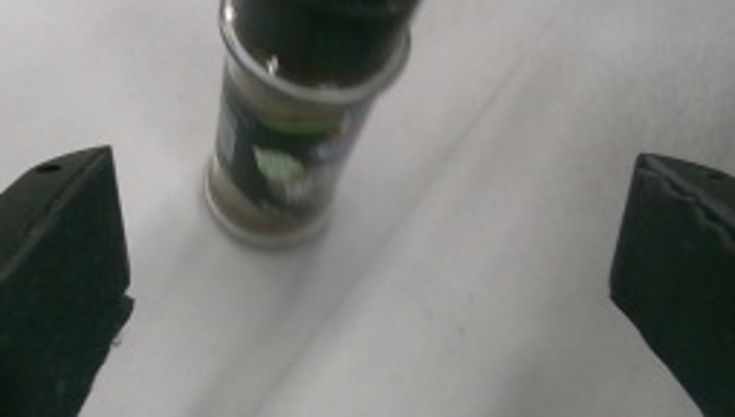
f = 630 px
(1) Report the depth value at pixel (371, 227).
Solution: About 208 mm.
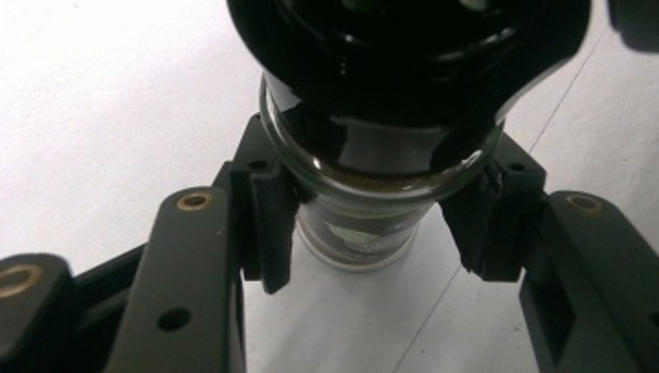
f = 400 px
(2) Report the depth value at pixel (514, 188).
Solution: About 60 mm.
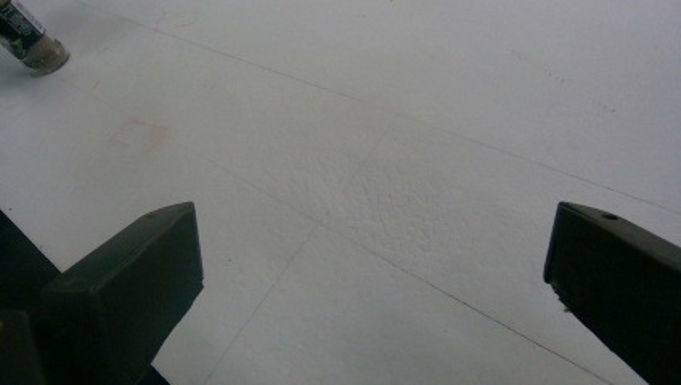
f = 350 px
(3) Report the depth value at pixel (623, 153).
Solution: About 196 mm.
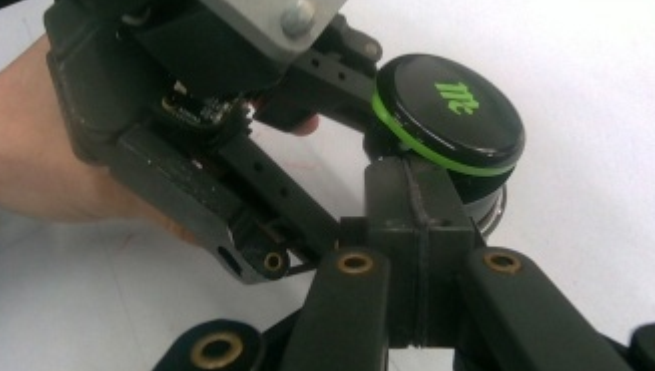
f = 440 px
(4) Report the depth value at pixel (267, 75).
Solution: About 89 mm.
